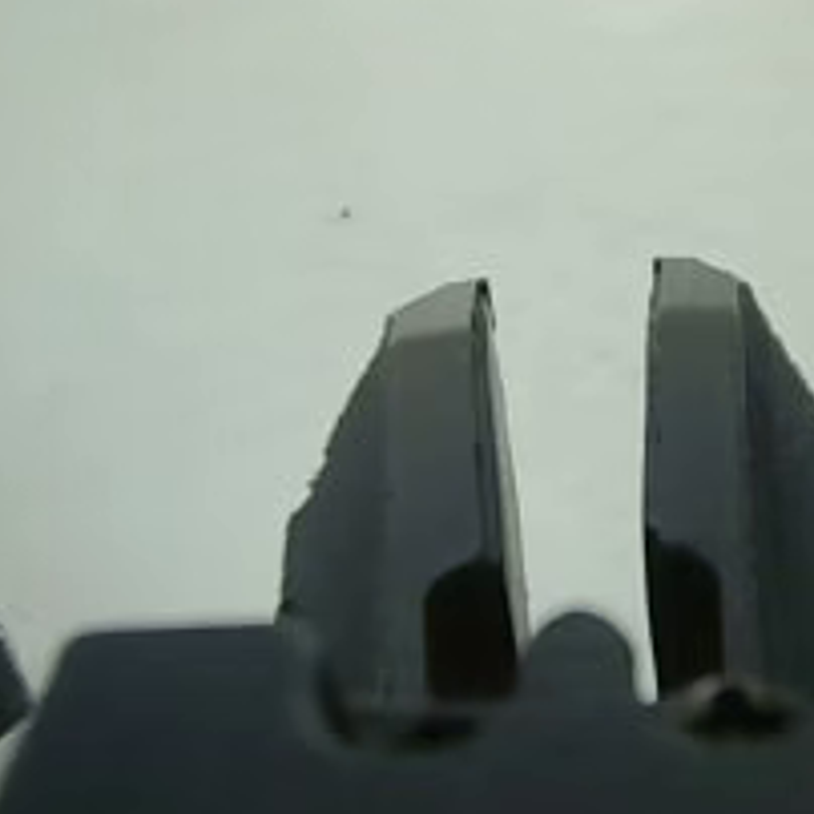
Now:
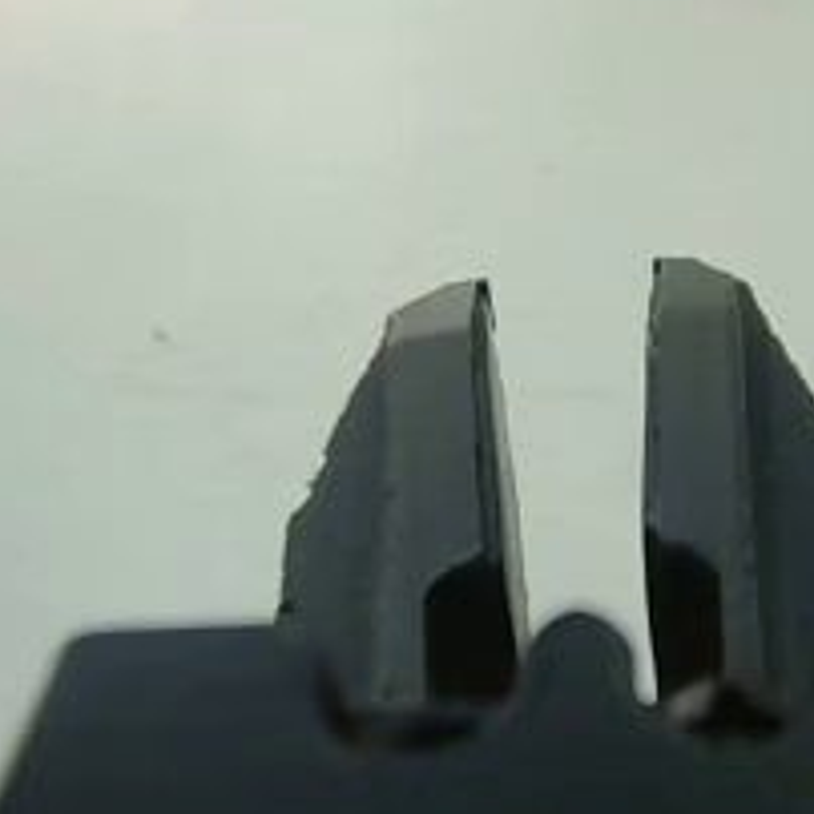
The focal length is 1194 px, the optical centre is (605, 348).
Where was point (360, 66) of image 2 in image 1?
out of view
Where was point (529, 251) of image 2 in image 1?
[754, 158]
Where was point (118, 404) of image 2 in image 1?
[315, 266]
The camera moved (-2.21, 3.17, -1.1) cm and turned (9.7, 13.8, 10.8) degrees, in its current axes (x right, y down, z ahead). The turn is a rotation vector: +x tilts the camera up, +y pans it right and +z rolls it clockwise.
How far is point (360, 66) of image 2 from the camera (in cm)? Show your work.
In image 1: out of view, so can't triangulate
Depth ≈ 47.4 cm
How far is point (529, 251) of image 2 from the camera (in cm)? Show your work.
In image 1: (754, 158)
Lens distortion: small
Corrected for the turn = (754, 158) rotated by (-9.7, -13.8, -10.8) degrees = (447, 364)
Parallax in y = 364 − 251 = 113 px
Pixels from centre = 364 − 348 = 16 px
Depth = (focal length × move down − pixels from centre × move ahead) ÷ parallax = (1194 × 3.17 − 16 × (-1.1)) ÷ 113 = (3784.98 − (-17.6)) ÷ 113 = 3802.58 ÷ 113 = 33.7 cm
